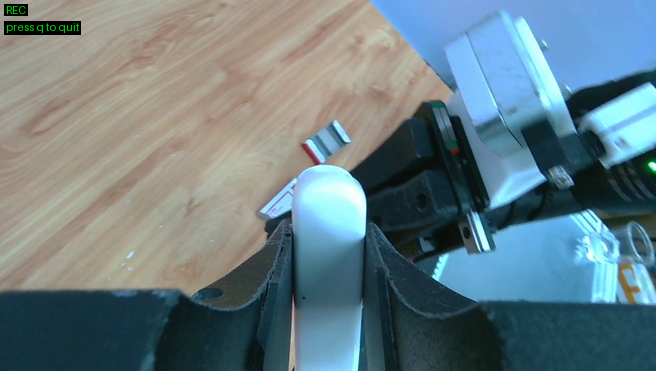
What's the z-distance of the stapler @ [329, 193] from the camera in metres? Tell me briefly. It's roughly 0.119m from the lens.
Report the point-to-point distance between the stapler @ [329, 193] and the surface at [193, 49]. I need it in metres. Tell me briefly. ~0.397m
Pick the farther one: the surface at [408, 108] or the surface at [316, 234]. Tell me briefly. The surface at [408, 108] lies farther out.
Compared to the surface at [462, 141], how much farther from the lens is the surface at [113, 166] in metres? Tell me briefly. The surface at [113, 166] is 0.184m farther back.
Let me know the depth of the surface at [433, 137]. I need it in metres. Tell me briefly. Maybe 0.161m.
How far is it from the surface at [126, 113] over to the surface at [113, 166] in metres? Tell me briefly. Straight line: 0.064m.
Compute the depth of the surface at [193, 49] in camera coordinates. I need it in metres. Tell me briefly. 0.424m or so.
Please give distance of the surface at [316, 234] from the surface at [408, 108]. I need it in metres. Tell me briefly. Looks like 0.516m.
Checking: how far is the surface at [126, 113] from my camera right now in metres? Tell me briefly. About 0.364m from the camera.
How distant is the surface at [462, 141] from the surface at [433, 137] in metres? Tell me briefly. Approximately 0.014m.
